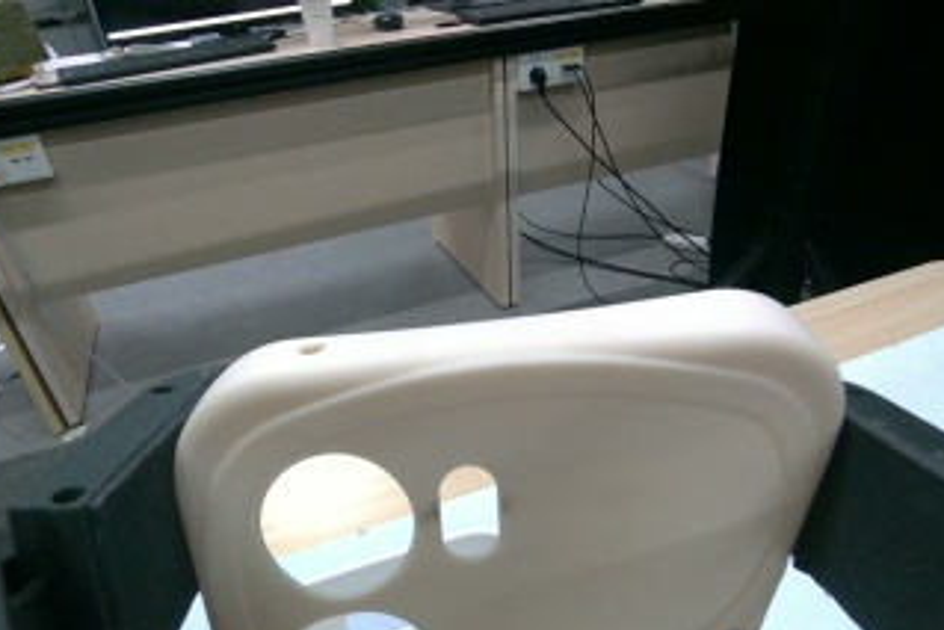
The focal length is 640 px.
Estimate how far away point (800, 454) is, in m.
0.080
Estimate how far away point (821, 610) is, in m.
0.300
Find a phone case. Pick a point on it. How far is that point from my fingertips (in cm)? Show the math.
Where the fingertips would meet: at (496, 398), depth ≈ 11.4 cm
Phone case: at (513, 504), depth ≈ 7.9 cm
Ahead = object depth - fingertip depth = 7.9 - 11.4 = -3.5 cm
Right of the fingertips ≈ -0.1 cm
Down from the fingertips ≈ 1.1 cm
Straight-line distance = √(ahead² + right² + down²) = √((-3.5)² + (-0.1)² + 1.1²) = 3.7 cm
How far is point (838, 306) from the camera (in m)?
0.551
